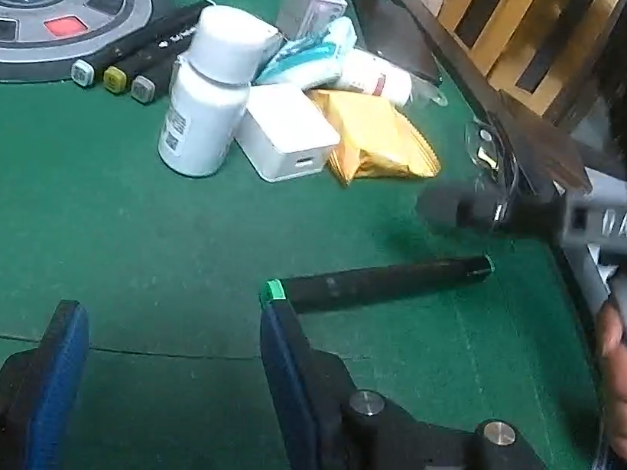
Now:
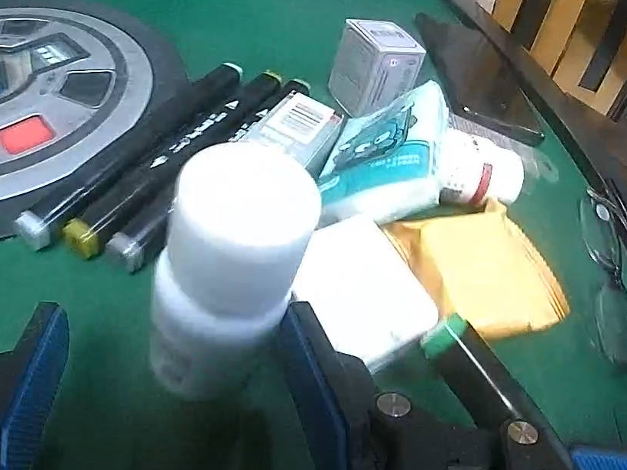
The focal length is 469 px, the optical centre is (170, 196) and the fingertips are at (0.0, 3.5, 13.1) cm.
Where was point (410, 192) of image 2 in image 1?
[322, 69]
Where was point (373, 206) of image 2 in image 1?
[299, 78]
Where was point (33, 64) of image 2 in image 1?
out of view
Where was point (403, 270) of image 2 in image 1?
[318, 114]
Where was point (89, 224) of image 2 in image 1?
[121, 69]
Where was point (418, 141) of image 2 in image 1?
[329, 42]
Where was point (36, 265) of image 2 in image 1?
[82, 95]
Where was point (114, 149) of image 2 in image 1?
[130, 38]
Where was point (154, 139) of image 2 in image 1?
[157, 35]
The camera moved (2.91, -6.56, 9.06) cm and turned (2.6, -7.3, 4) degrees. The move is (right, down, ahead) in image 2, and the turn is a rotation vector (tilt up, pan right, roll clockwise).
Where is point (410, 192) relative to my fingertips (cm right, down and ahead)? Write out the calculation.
In image 1: (322, 69)
Lens distortion: too large to triangulate
Depth ≈ 15.1 cm
Right of the camera ≈ 8.5 cm
Down from the camera ≈ -0.2 cm
From the fingertips = (right, down, depth) − fingertips = (8.5, -0.2, 15.1) − (0.0, 3.5, 13.1) = (8.5, -3.7, 2.0) cm
Between the fingers? no
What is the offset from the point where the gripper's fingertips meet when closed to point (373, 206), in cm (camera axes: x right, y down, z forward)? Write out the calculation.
In image 1: (299, 78)
Lens distortion: too large to triangulate
Depth ≈ 15.9 cm
Right of the camera ≈ 7.4 cm
Down from the camera ≈ 0.4 cm
From the fingertips = (right, down, depth) − fingertips = (7.4, 0.4, 15.9) − (0.0, 3.5, 13.1) = (7.4, -3.1, 2.8) cm
Between the fingers? no
